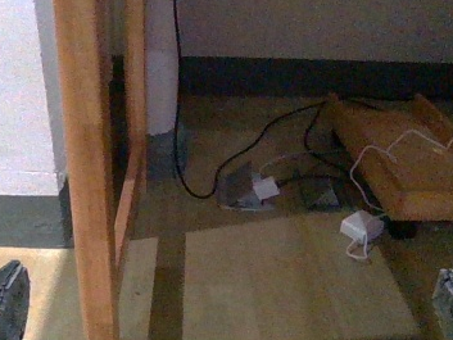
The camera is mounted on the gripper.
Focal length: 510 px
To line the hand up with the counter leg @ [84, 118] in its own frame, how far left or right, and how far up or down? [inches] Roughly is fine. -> 4 inches to the left, 5 inches down
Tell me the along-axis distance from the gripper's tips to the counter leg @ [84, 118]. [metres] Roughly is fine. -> 0.35 metres
